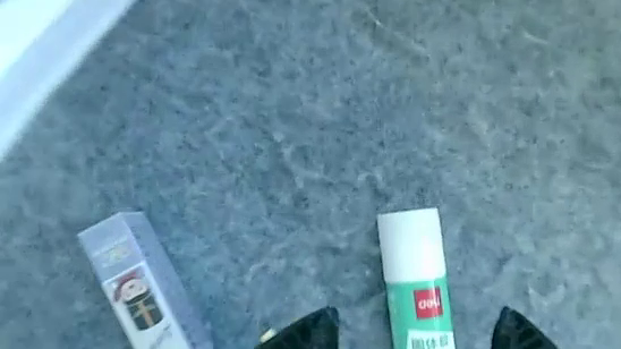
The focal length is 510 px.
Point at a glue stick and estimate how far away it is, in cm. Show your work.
Pixel: (422, 340)
Endpoints: (393, 347), (453, 340)
Span in pixels = √((453 - 393)² + (347 - 340)²) = 60 px
Actual span ≈ 1.9 cm
Depth = focal length × actual span / span in pixels = 510 × 1.9 / 60 = 16.1 cm
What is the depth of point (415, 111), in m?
0.175
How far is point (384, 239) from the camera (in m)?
0.162
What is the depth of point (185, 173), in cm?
17.6
